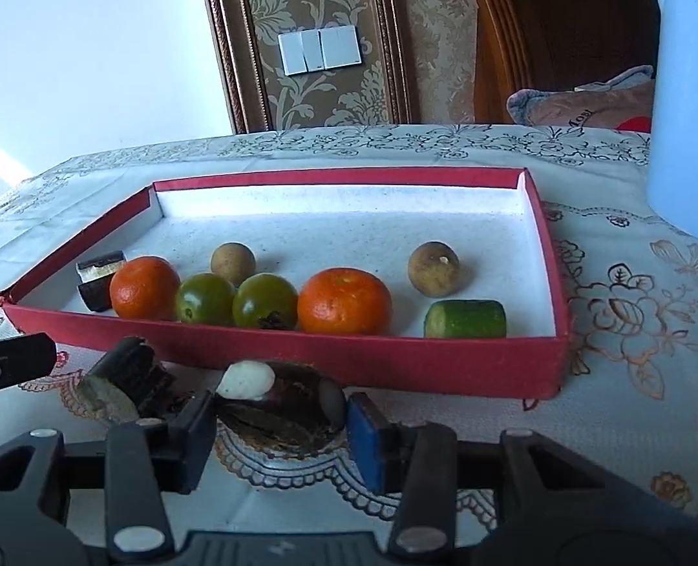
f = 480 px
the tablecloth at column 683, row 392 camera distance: 7 in
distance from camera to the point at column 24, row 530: 2 in
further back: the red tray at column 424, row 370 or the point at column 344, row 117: the point at column 344, row 117
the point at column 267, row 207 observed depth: 15 in
